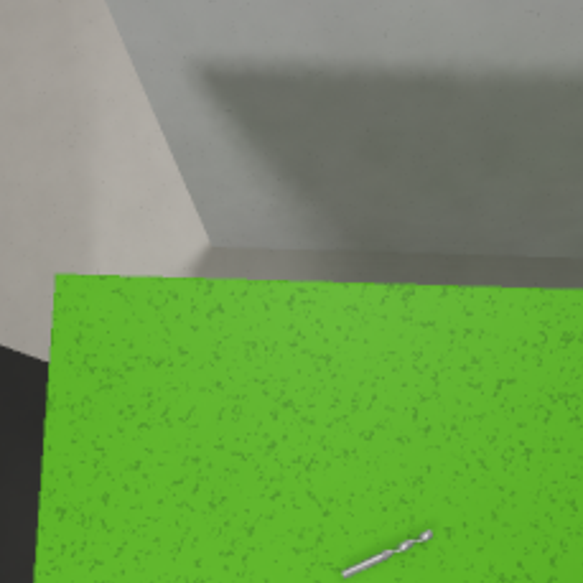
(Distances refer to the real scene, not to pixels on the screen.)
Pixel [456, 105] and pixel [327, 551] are 22.7 in apart.
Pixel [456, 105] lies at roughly 28.2 in from the camera.
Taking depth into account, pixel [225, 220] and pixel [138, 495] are 28.8 in apart.
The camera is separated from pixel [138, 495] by 14.3 in.
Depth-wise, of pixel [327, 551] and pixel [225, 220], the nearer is pixel [327, 551].
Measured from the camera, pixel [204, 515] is 14.0 in away.
